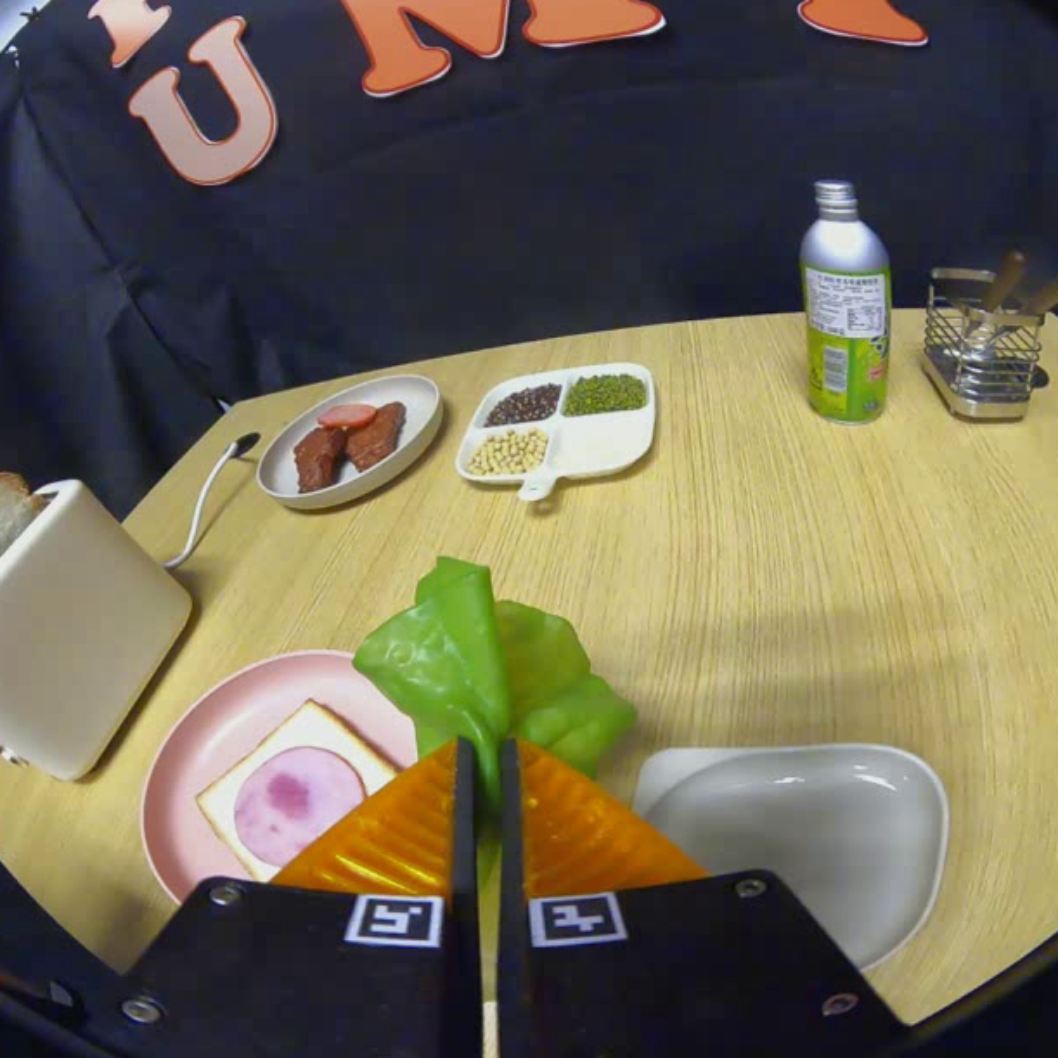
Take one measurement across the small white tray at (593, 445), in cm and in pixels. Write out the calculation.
Real span: about 16.0 cm
Edge pixels: (460, 450), (655, 417)
Span in pixels = sqrt((655 - 460)^2 + (450 - 417)^2) = 198 px
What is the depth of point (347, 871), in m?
0.078
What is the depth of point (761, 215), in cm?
48.5
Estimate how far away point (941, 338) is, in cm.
32.5
